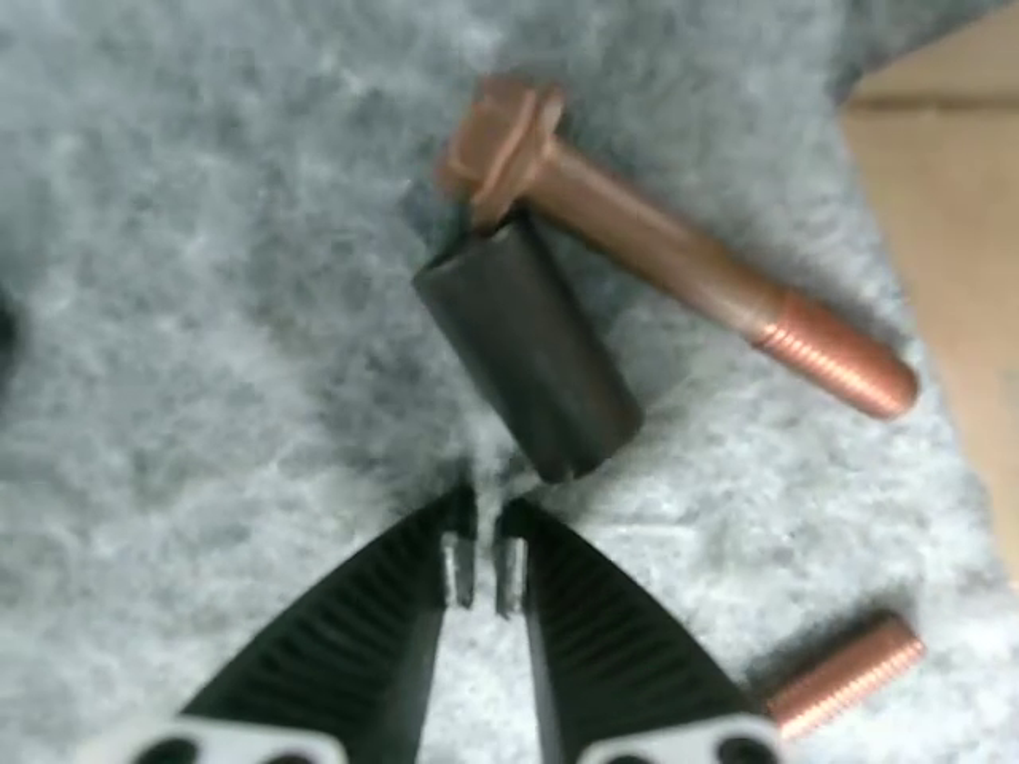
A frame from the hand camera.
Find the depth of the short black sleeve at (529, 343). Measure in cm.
8.8 cm

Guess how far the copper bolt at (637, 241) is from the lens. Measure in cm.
8.4 cm

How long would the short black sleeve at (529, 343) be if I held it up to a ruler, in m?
0.035 m

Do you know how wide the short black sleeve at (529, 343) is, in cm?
1.7 cm

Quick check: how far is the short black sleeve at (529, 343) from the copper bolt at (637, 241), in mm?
18 mm

